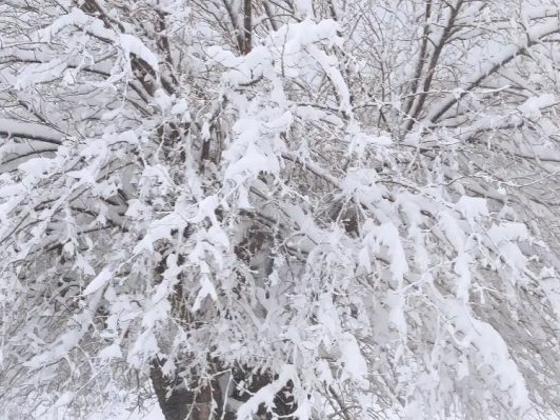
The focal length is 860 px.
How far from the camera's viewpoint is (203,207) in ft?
13.0

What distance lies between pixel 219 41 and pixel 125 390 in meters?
2.61

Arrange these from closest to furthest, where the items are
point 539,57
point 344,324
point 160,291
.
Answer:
1. point 160,291
2. point 344,324
3. point 539,57

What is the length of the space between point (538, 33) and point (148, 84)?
2377mm

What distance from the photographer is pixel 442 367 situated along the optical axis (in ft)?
14.9

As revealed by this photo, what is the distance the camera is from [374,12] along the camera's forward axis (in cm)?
665

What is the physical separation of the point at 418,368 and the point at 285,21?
116 inches

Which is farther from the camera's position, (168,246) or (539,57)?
(539,57)

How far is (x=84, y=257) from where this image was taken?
16.4 ft

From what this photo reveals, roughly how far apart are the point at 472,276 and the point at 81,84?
2.91m

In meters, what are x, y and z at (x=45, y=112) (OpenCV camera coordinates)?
(-1.45, -0.60, 5.44)

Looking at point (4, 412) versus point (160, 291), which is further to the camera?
point (4, 412)

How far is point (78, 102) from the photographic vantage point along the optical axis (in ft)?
19.6

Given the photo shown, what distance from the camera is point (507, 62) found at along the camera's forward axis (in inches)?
219

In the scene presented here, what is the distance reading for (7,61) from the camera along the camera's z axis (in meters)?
5.18

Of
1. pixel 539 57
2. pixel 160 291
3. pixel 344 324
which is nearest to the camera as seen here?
pixel 160 291

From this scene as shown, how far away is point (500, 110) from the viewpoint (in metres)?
5.66

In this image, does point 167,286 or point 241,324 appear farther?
point 241,324

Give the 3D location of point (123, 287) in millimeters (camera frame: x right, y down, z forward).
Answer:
(-950, 475, 5232)

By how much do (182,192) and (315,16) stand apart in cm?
206

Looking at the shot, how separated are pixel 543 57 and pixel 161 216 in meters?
2.67

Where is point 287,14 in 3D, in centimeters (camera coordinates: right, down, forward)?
(6, -133, 605)

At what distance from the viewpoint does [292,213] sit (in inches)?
189
